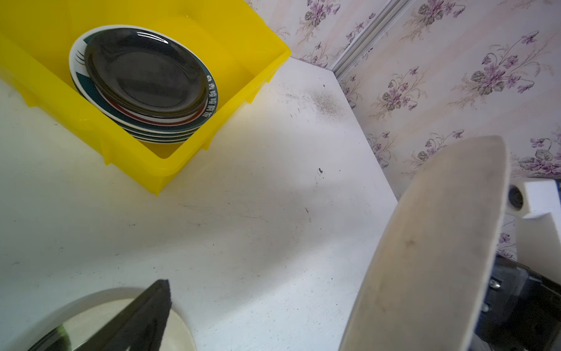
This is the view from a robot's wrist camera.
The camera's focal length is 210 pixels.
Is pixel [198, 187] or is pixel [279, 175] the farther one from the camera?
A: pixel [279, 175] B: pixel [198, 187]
A

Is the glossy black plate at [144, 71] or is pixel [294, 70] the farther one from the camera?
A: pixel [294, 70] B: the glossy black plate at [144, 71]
A

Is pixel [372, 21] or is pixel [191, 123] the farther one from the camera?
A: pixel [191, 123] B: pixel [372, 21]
B

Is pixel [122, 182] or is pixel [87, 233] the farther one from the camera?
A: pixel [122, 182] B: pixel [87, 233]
A

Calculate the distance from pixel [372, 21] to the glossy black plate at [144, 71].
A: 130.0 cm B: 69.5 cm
B

